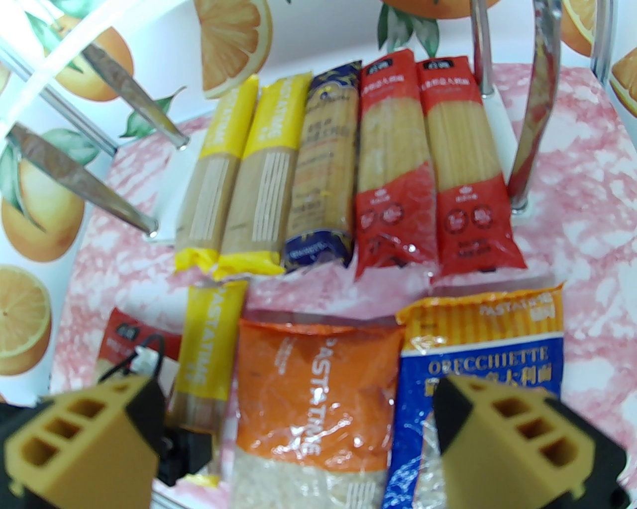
(1) Which side edge of the image, left or right, would the yellow spaghetti pack reach if pushed sideways along the longest route out?
(A) left
(B) right
Solution: (B)
(2) If this photo were printed and then turned round through a half circle, which side would the yellow spaghetti pack be on, right or left?
(A) left
(B) right
Solution: (B)
